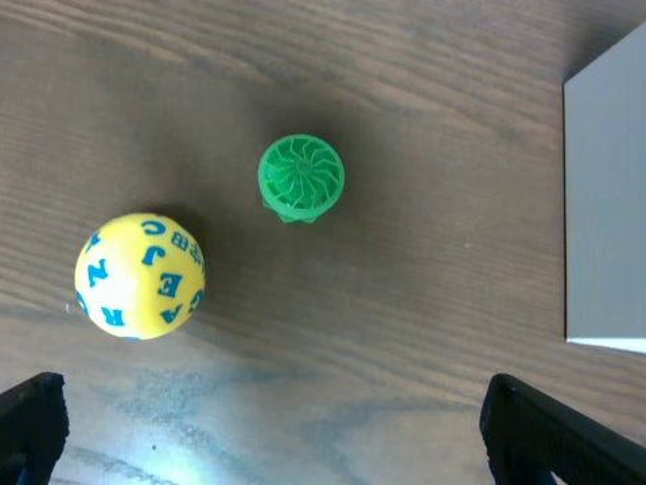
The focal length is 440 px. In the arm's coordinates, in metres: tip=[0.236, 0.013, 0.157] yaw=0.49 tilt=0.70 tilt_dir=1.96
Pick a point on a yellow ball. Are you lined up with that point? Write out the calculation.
Yellow ball: pixel (140, 263)
Where the gripper would land if it went straight down: (242, 368)
Offset right in the picture ≈ -0.050 m
Offset up in the picture ≈ 0.049 m
Picture right, in the arm's axes = (cos(yaw), sin(yaw)) = (cos(0.49), sin(0.49)) = (0.882, 0.471)
Picture up, in the arm's axes = (-sin(yaw), cos(yaw)) = (-0.471, 0.882)
Move = offset right · picture right + offset up · picture up = -0.050 · (0.882, 0.471) + 0.049 · (-0.471, 0.882) = (-0.067, 0.020) m
Goal = tip + move = (0.236, 0.013) + (-0.067, 0.020) = (0.169, 0.033) m
Length of the move = √((-0.067)² + 0.020²) = 0.070 m
Lined up (within 0.02 m)? 0.070 ≥ 0.02, so no
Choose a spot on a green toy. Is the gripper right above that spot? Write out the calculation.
Green toy: pixel (302, 177)
Where the gripper would land if it went straight down: (242, 368)
Offset right in the picture ≈ 0.032 m
Offset up in the picture ≈ 0.110 m
Picture right, in the arm's axes = (cos(yaw), sin(yaw)) = (cos(0.49), sin(0.49)) = (0.882, 0.471)
Picture up, in the arm's axes = (-sin(yaw), cos(yaw)) = (-0.471, 0.882)
Move = offset right · picture right + offset up · picture up = 0.032 · (0.882, 0.471) + 0.110 · (-0.471, 0.882) = (-0.024, 0.112) m
Goal = tip + move = (0.236, 0.013) + (-0.024, 0.112) = (0.212, 0.125) m
Length of the move = √((-0.024)² + 0.112²) = 0.115 m
Lined up (within 0.02 m)? 0.115 ≥ 0.02, so no
